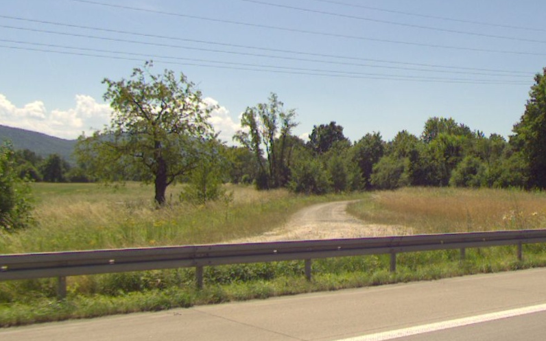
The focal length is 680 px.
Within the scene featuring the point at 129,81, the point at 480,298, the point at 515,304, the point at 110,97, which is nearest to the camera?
the point at 515,304

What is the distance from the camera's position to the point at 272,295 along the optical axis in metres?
9.98

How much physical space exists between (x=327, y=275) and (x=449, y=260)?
4.65 metres

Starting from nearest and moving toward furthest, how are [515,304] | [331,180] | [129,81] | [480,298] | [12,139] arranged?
[515,304], [480,298], [12,139], [129,81], [331,180]

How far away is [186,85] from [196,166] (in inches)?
275

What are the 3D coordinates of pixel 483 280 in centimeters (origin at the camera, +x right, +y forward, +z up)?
(360, 1130, -181)

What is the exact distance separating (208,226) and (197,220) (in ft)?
6.26

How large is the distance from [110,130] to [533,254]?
31878 millimetres

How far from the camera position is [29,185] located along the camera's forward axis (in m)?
20.8

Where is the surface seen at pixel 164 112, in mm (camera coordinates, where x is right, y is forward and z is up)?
(-6775, 44283, 3486)

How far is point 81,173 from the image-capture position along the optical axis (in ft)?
143

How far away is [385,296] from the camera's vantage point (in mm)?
9787

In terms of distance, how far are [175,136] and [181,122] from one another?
7.02 ft

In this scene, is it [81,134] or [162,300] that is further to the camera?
[81,134]

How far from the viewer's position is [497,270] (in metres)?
12.6

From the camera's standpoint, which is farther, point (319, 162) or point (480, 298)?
point (319, 162)

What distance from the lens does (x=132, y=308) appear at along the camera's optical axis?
886cm

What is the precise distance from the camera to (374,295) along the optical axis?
9745 mm

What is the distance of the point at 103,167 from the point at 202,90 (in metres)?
8.22

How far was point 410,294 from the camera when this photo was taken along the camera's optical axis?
9829mm

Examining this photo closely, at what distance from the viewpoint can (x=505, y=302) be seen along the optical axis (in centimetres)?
892

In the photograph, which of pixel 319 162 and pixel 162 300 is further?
pixel 319 162

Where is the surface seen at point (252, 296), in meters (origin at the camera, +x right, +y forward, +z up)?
(-0.29, 9.77, -1.74)
